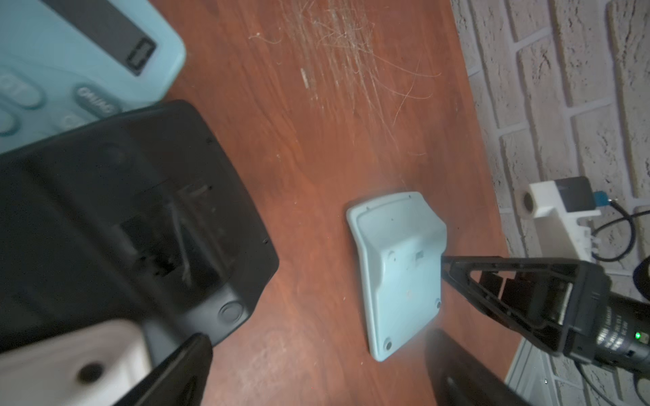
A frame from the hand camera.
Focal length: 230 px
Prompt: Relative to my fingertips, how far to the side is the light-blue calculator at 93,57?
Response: left 10.4 cm

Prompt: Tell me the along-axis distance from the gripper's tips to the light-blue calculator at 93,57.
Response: 6.1 cm

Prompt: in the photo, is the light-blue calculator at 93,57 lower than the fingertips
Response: no

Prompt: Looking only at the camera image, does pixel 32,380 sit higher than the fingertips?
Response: no

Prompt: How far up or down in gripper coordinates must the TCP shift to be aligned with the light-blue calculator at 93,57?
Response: up 10.0 cm

